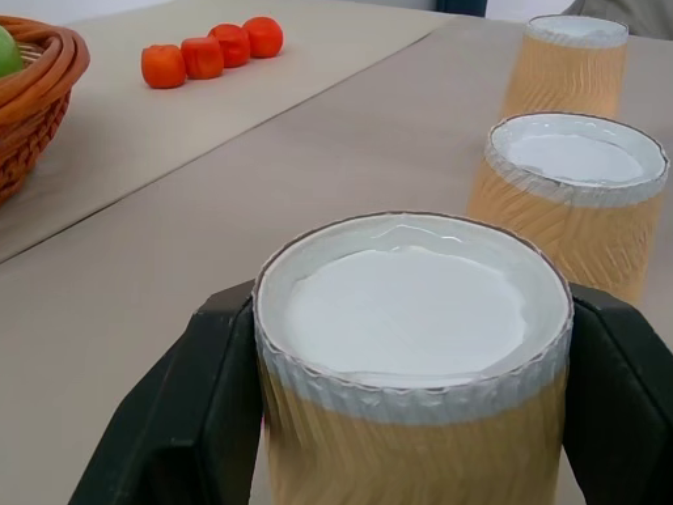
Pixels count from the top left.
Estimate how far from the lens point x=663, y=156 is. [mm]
150
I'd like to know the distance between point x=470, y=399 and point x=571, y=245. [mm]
95
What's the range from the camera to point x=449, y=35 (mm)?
584
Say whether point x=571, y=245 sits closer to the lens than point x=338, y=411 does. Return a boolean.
False
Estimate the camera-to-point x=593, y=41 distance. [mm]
249
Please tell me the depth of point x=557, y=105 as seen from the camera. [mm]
263
